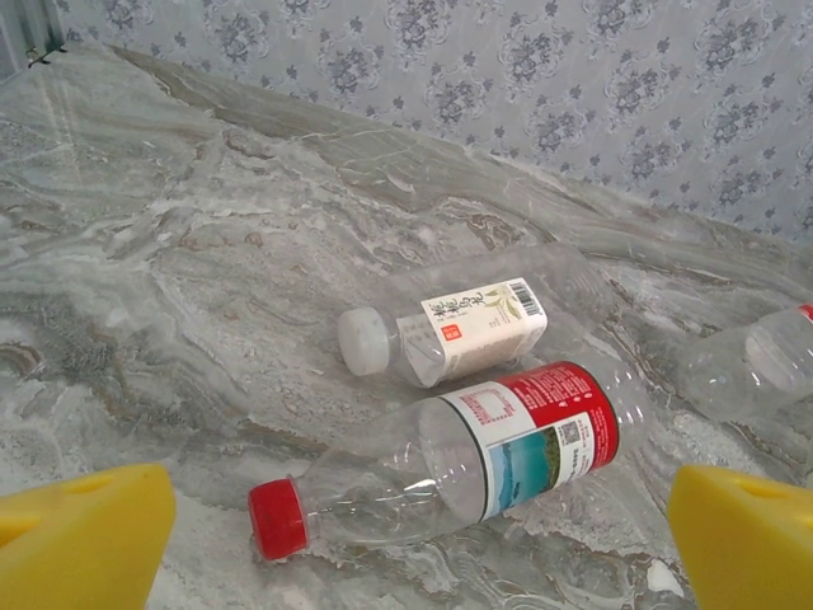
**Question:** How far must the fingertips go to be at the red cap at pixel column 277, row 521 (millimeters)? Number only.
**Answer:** 140

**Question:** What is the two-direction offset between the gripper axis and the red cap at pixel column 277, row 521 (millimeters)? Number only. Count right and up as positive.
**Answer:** (-59, -100)

